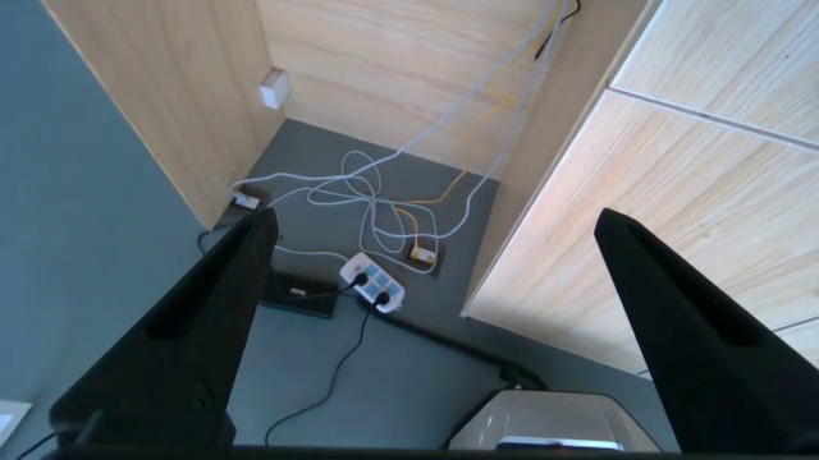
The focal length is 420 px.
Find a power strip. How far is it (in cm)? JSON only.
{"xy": [374, 284], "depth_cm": 109.2}
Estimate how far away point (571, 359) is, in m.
1.081
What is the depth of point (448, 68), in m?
1.019
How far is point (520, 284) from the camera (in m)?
0.838
